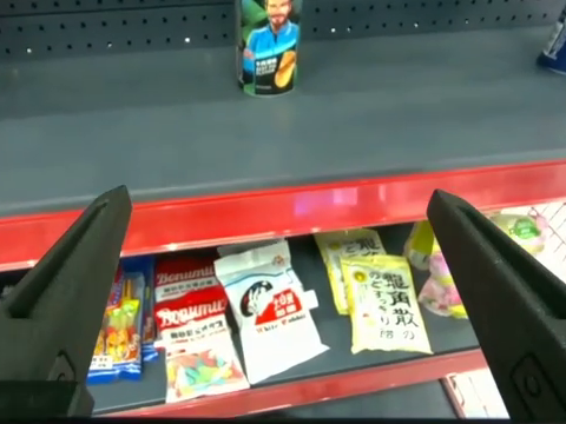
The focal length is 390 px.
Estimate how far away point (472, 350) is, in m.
0.67
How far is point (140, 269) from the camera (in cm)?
73.6
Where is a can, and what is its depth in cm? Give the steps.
Position in the image: (268, 34)
Endpoints: (237, 48), (297, 48)
Apparent span = 297 - 237 = 60 px
Real span ~ 6.1 cm
Depth = focal length * real span / apparent span = 390 * 6.1 / 60 = 39.6 cm
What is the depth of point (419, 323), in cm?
67.8
